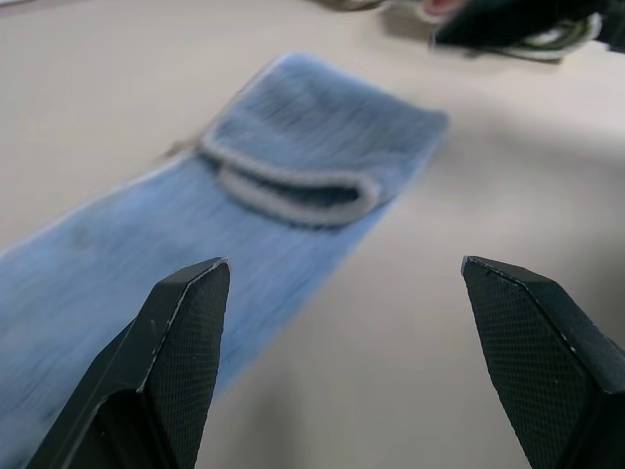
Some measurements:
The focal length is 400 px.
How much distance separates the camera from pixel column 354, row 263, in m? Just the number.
0.182
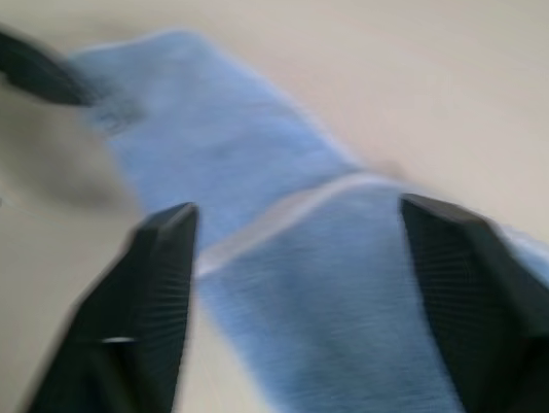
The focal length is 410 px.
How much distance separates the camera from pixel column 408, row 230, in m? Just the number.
0.102
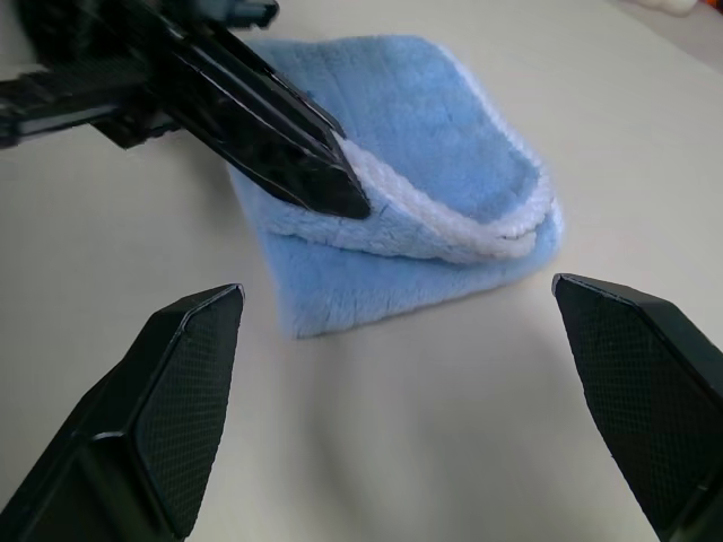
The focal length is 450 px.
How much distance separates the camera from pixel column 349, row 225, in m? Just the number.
0.156
